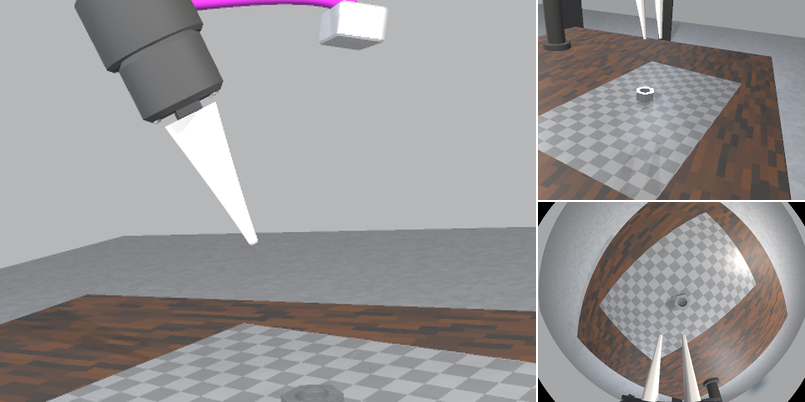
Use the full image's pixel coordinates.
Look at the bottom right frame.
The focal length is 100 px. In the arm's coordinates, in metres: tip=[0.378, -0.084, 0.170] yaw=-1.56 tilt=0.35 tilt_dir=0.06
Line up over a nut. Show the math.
Nut: pixel (684, 305)
Going straight down, the gripper lands at: (673, 310)
Error right in the image ≈ 0.030 m
Error up in the image ≈ 0.017 m
Image right, in the arm's axes = (cos(yaw), sin(yaw)) = (cos(-1.56), sin(-1.56)) = (0.011, -1.000)
Image up, in the arm's axes = (-sin(yaw), cos(yaw)) = (1.000, 0.011)
Move = error right × image right + error up × image up = 0.030 × (0.011, -1.000) + 0.017 × (1.000, 0.011) = (0.017, -0.030) m
Target = tip + move = (0.378, -0.084) + (0.017, -0.030) = (0.395, -0.114) m
Distance to move = √(0.017² + (-0.030)²) = 0.034 m
Lined up before moving (within 0.02 m)? 0.034 ≥ 0.02, so no
